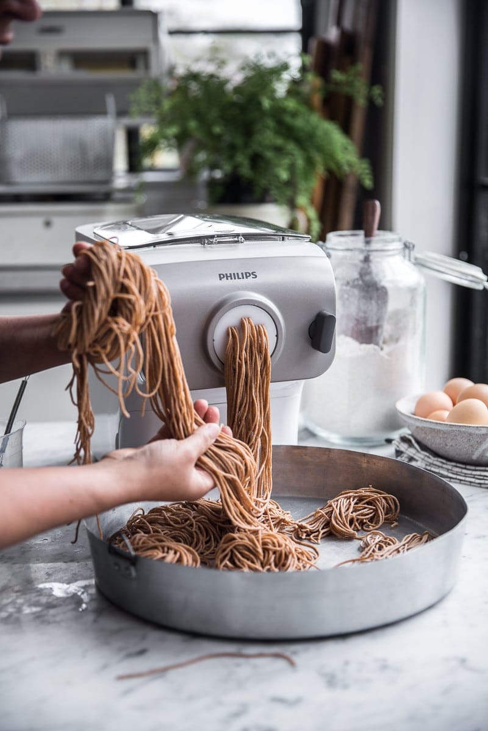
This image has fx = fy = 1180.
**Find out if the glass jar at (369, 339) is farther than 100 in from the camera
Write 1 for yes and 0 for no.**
0

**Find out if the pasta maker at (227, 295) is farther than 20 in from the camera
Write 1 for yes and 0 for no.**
1

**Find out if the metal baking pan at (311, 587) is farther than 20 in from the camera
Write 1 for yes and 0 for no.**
1

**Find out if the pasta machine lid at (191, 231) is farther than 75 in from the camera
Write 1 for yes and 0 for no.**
0

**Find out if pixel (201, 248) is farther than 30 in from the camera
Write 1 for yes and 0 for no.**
1

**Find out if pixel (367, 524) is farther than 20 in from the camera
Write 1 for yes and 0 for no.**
1

